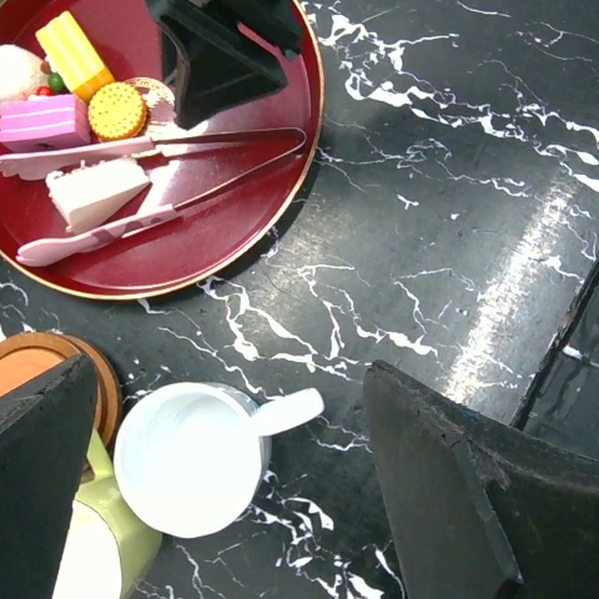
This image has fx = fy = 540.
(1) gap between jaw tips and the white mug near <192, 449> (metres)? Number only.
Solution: 0.179
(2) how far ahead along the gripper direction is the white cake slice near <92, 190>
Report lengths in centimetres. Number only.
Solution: 23.7
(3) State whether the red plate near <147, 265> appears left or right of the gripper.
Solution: left
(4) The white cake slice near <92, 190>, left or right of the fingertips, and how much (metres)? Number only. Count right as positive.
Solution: -0.103
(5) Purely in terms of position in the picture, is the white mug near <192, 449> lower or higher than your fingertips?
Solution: lower
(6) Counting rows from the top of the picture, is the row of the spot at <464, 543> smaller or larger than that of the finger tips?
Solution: larger
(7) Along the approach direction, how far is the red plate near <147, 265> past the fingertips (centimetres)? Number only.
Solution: 20.9
